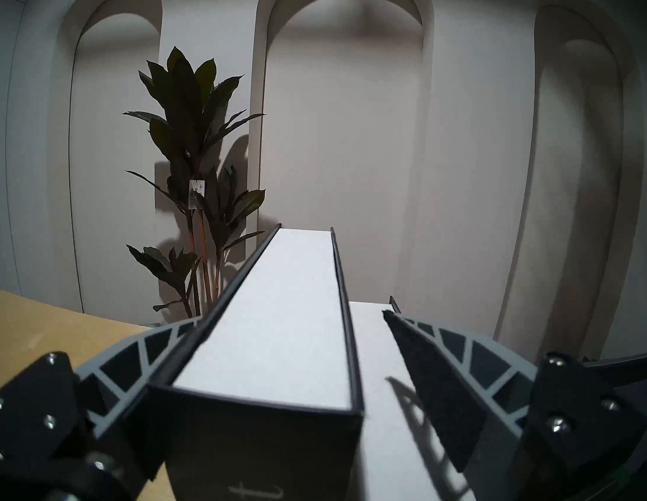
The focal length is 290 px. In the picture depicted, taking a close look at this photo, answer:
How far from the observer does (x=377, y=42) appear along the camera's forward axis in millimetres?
1294

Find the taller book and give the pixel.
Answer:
[287,338]

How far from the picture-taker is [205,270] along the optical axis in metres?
1.324

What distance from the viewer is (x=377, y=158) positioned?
1434 millimetres

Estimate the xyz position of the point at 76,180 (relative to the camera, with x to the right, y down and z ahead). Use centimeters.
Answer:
(-157.9, -43.7, 156.3)

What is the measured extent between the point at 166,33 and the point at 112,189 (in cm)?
95.2

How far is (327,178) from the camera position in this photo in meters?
1.481

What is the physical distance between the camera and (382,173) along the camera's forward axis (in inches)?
57.09

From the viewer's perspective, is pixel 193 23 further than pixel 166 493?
Yes

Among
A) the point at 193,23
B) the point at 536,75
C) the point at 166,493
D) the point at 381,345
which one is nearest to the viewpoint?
the point at 381,345

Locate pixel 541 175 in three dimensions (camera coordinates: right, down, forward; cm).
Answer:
(116.5, -39.3, 139.7)

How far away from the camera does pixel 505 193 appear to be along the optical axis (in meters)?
1.252

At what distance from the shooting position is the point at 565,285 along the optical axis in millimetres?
1523

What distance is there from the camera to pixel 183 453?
0.060 m

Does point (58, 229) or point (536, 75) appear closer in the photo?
point (536, 75)

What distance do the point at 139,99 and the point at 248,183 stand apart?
0.866m

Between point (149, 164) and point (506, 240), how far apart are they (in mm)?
1915

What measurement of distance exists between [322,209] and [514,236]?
0.945m
